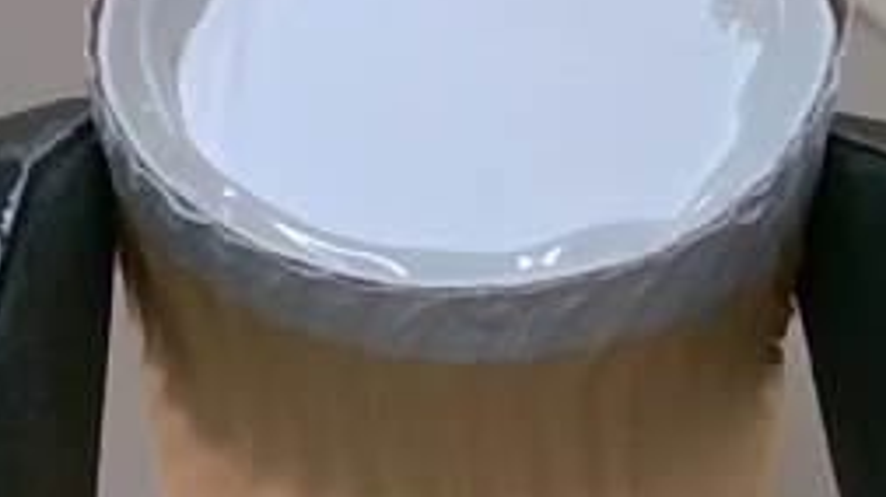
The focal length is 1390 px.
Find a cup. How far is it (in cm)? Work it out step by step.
Position in the image: (471, 57)
Edges: (123, 209), (786, 316)
Size in pixels = √((786 − 123)² + (316 − 209)²) = 672 px
True size ≈ 4.6 cm
Distance from the camera = focal length × true size / size in pixels = 1390 × 4.6 / 672 = 9.5 cm
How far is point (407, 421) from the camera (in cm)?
8.8
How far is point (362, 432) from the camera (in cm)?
9.0
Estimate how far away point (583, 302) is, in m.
0.08
